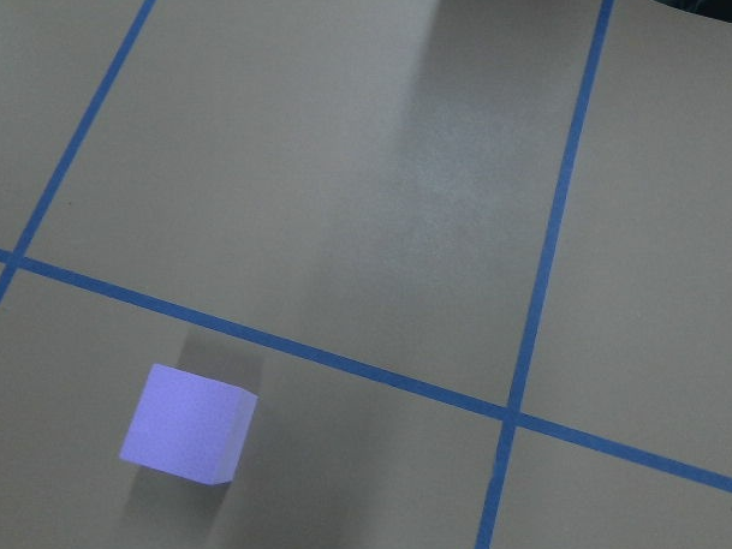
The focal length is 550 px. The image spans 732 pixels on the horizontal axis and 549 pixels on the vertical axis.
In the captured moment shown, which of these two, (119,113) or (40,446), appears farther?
(119,113)

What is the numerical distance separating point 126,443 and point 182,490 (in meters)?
0.071

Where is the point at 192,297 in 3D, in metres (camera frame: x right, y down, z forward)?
(-0.135, 0.018, 0.430)

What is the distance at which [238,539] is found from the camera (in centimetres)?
38.3

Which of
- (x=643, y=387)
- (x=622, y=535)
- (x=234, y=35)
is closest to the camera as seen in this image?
(x=622, y=535)

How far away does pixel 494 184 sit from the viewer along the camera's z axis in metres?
0.461

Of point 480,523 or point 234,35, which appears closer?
point 480,523

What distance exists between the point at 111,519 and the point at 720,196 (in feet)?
1.751

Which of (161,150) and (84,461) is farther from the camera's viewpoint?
(161,150)

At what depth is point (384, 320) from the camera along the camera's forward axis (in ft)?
1.403

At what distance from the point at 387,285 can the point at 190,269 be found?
0.156 metres

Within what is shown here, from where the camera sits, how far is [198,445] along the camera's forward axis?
0.342 m

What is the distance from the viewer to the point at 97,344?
16.45 inches

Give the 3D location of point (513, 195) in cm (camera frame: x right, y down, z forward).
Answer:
(12.2, -6.5, 45.9)

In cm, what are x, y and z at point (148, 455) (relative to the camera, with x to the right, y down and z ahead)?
(-13.4, 11.2, 34.0)

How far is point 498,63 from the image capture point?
0.494 metres

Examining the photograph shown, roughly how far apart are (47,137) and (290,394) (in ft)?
0.985

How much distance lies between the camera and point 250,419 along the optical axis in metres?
0.402

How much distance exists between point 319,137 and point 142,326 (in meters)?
0.209

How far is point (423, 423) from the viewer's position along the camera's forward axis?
407 millimetres

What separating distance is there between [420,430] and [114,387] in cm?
22.8

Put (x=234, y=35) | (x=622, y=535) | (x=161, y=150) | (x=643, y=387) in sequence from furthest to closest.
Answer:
(x=234, y=35)
(x=161, y=150)
(x=643, y=387)
(x=622, y=535)

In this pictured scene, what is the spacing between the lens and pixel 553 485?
39.7 cm
